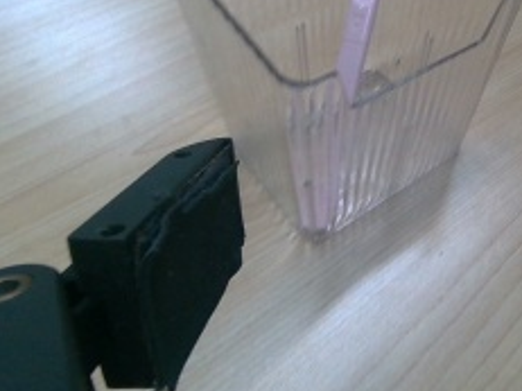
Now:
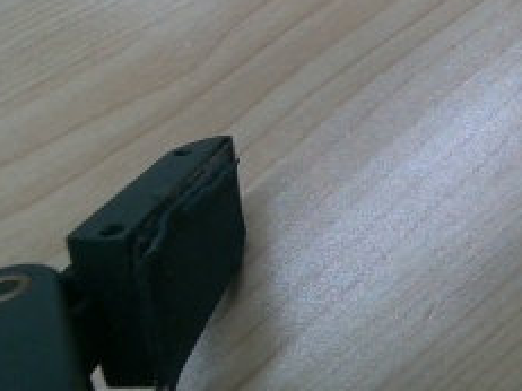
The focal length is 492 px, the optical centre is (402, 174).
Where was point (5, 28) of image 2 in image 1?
out of view
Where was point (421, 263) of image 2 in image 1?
out of view
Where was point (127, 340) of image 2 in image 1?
on the gripper
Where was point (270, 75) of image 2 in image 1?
out of view
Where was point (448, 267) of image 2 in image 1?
out of view
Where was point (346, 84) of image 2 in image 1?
out of view
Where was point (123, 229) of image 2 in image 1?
on the gripper
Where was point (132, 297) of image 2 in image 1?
on the gripper
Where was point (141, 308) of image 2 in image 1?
on the gripper
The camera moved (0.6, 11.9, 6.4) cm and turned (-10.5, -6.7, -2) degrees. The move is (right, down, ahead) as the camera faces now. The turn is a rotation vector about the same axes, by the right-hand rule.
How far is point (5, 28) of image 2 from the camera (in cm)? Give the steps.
In image 1: out of view, so can't triangulate
Estimated depth ≈ 12.5 cm
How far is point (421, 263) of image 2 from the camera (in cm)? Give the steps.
In image 1: out of view, so can't triangulate
Estimated depth ≈ 10.2 cm
